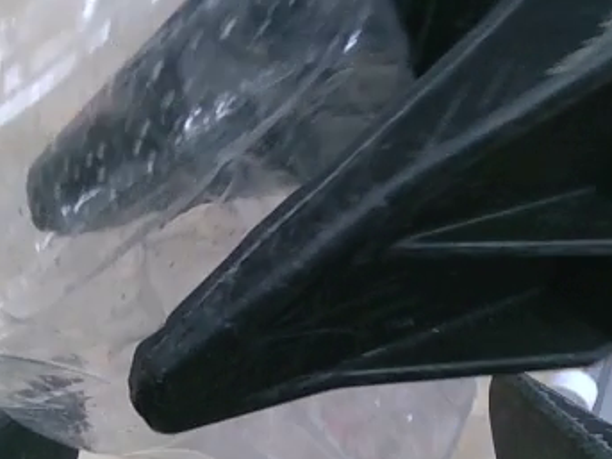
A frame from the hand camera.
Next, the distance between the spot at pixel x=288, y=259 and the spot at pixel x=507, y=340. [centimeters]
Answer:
approx. 4.4 cm
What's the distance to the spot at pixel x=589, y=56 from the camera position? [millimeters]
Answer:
approx. 79 mm
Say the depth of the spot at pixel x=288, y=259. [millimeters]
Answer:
approx. 84 mm
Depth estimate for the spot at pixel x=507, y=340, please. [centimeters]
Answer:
approx. 10.9 cm
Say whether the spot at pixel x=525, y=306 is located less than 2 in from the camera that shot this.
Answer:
no
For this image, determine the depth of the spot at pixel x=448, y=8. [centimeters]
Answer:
approx. 12.5 cm
